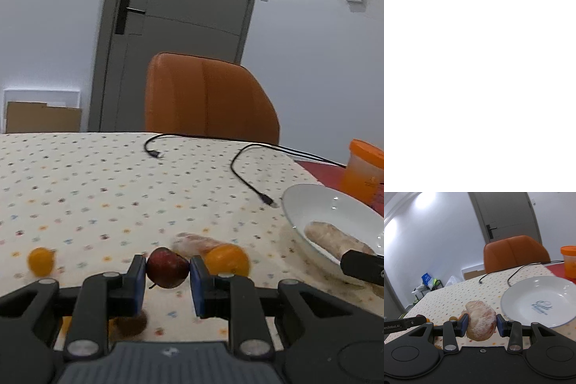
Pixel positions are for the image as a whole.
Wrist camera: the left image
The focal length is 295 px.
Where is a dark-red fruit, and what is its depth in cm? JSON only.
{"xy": [168, 267], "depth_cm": 14.2}
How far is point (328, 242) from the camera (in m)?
0.199
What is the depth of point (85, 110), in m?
1.629
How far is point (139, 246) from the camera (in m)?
0.292
